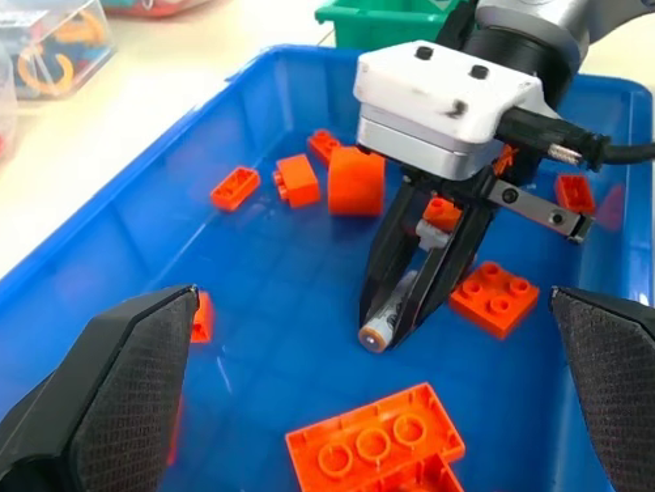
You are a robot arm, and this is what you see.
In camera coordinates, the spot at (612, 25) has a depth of 211 millimetres.
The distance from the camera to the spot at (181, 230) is 285 millimetres.
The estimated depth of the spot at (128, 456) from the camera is 68 millimetres.
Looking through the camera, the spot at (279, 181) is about 312 millimetres away.
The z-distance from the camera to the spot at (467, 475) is 186 millimetres.
